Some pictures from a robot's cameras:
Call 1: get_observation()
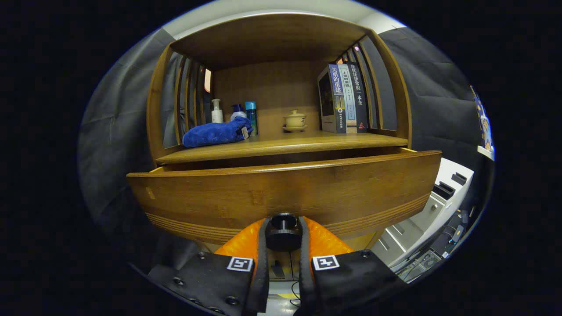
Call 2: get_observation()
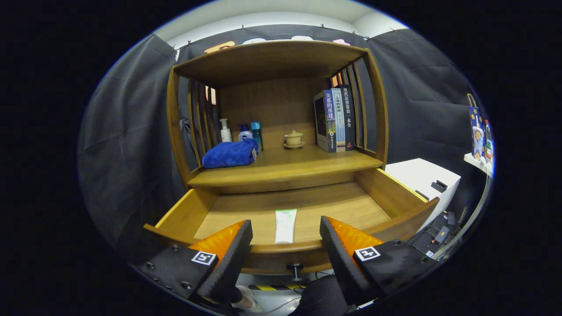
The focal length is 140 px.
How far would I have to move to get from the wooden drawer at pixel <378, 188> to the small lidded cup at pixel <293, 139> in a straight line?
Looks like 0.403 m.
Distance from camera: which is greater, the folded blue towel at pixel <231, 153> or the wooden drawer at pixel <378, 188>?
I'd go with the folded blue towel.
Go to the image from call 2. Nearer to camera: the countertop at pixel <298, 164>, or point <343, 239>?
I'd say point <343, 239>.
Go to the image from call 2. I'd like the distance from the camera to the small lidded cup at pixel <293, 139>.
The depth is 0.607 m.
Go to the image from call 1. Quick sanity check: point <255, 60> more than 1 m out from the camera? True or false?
false
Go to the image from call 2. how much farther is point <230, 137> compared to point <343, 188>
0.197 m behind.
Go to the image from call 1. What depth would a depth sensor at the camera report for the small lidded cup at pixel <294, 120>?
About 0.495 m.
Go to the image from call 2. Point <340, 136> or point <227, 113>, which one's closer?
Point <340, 136> sits closer.
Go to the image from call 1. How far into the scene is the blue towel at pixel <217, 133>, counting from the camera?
About 0.332 m.
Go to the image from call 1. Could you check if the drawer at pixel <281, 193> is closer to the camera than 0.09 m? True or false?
false
